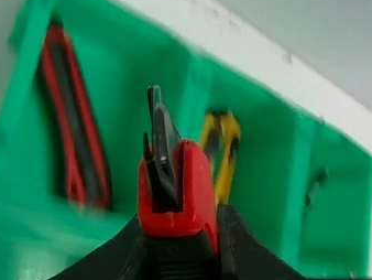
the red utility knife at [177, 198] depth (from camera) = 9.7 cm
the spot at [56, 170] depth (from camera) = 32.0 cm
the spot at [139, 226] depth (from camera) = 11.5 cm
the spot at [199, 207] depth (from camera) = 10.0 cm
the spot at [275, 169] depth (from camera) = 37.7 cm
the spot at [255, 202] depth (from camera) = 38.2 cm
